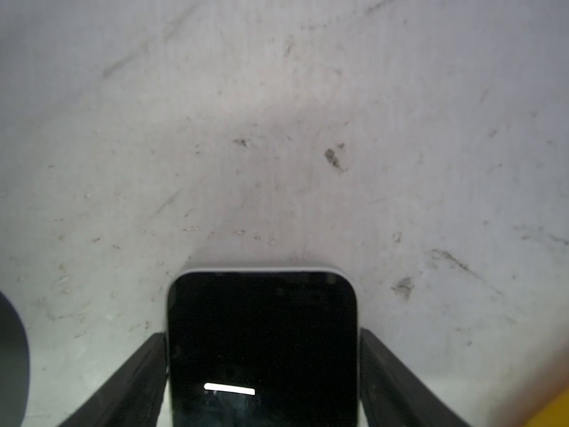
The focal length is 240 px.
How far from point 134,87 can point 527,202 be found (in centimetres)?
16.0

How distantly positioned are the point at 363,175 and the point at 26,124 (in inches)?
5.30

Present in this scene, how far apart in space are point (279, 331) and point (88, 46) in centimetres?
12.5

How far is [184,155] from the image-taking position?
0.296ft

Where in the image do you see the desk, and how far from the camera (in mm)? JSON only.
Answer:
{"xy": [253, 148], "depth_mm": 93}

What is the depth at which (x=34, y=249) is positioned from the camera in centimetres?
8.6

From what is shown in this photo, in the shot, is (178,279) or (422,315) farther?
(422,315)

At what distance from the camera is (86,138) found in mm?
86

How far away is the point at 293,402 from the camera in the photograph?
9.1 centimetres

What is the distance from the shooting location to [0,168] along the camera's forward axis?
8.3cm

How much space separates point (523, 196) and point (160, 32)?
0.505 ft

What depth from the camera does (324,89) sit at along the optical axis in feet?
0.309

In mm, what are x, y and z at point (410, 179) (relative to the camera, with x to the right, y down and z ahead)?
(49, -13, 100)

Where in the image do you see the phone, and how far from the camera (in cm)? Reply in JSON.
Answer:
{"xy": [262, 351], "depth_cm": 8.9}

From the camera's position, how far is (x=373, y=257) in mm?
101

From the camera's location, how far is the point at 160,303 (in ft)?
0.306

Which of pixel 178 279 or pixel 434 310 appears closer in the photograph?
pixel 178 279

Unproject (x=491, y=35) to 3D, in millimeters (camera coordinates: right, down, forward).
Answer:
(78, -64, 100)
